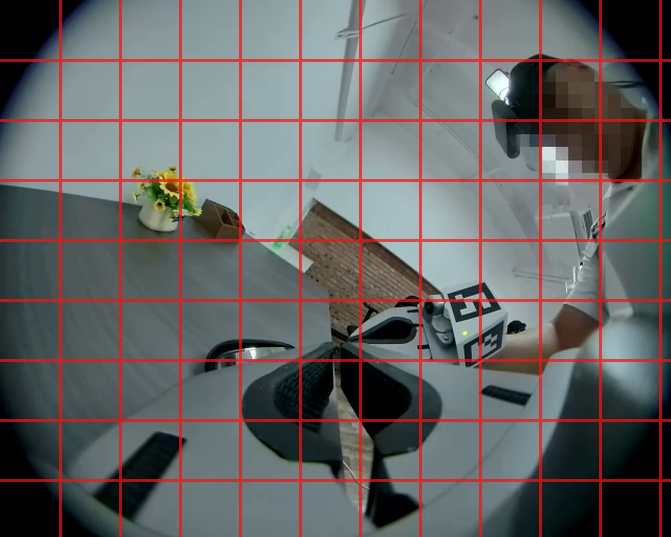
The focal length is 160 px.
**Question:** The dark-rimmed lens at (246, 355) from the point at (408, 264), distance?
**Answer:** 7.2 ft

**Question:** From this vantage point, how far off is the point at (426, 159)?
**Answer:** 6.0 ft

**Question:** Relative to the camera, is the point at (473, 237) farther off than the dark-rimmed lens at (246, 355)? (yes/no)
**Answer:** yes

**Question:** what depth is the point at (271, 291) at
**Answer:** 1.7 ft

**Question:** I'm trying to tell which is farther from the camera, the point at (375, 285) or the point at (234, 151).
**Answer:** the point at (375, 285)

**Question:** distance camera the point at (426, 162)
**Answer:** 6.1 ft

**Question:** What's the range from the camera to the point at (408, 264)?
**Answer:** 6.7 ft

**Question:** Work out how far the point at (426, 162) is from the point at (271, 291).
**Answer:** 8.5 ft

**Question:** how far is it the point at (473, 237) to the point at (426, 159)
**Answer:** 4.6 ft

